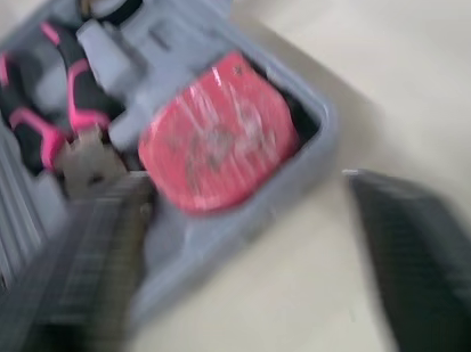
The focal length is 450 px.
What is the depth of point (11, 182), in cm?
20.8
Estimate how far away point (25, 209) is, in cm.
19.7
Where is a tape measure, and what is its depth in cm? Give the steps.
Position in the image: (210, 147)
Opposite edges: (165, 194), (273, 86)
Size in the image = √((273 - 165)² + (194 - 86)²) = 153 px
Actual size ≈ 5.7 cm
Depth = focal length · actual size / size in the image = 450 · 5.7 / 153 = 16.8 cm
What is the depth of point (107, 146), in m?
0.19
